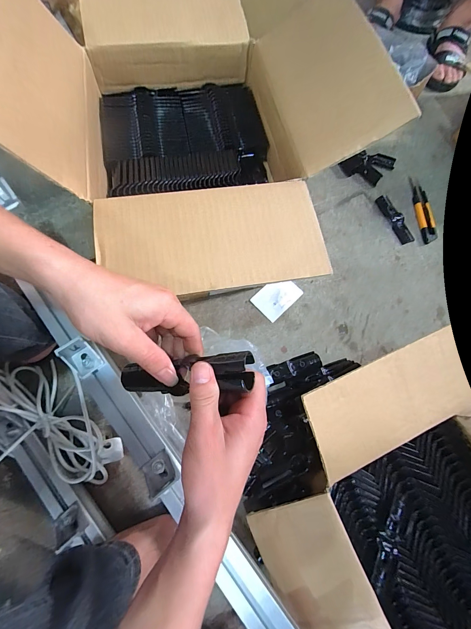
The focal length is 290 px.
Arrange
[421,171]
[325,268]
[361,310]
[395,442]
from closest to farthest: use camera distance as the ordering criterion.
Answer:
[325,268], [395,442], [361,310], [421,171]

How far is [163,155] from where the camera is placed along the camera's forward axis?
0.466m

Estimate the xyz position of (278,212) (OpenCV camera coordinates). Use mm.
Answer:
(53, -127, 364)

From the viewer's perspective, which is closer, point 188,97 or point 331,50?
point 331,50

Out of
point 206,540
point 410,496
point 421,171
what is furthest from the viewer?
point 421,171

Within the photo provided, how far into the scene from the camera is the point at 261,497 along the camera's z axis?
48.2 centimetres

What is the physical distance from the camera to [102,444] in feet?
1.514

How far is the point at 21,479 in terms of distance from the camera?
1.595 feet

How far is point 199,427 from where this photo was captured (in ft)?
0.754

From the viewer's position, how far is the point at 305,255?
34.5 cm

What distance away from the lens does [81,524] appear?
422mm

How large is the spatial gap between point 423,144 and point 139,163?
2.469 feet

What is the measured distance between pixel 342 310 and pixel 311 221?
1.014 feet

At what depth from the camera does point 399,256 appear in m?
0.665

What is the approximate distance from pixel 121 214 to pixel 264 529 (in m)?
0.460

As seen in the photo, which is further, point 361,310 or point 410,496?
point 361,310

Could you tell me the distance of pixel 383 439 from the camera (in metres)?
0.397

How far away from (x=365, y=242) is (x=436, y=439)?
0.423 metres

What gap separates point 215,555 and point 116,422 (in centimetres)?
22.8

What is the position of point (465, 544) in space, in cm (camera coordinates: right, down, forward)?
(33.8, 33.8, 43.0)

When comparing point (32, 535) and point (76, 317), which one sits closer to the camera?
point (76, 317)

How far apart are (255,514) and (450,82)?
3.927 ft

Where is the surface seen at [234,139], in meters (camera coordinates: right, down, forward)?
(-0.002, -0.295, 0.493)
